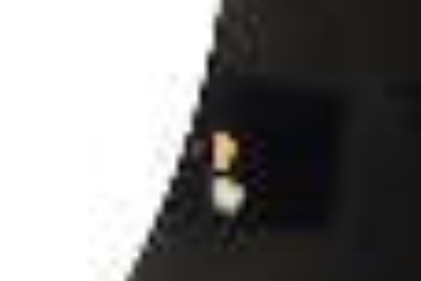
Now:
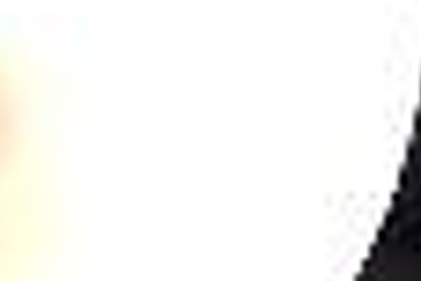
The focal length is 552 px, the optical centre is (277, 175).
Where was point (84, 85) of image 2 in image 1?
out of view
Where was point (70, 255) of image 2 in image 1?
out of view
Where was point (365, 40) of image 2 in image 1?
out of view
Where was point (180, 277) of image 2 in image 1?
out of view
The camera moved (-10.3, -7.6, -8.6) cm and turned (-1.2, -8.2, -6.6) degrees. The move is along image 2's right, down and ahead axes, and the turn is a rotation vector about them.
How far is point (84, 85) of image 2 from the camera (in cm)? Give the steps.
In image 1: out of view, so can't triangulate
Estimated depth ≈ 35.6 cm
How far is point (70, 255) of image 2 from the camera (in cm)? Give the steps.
In image 1: out of view, so can't triangulate
Estimated depth ≈ 35.9 cm
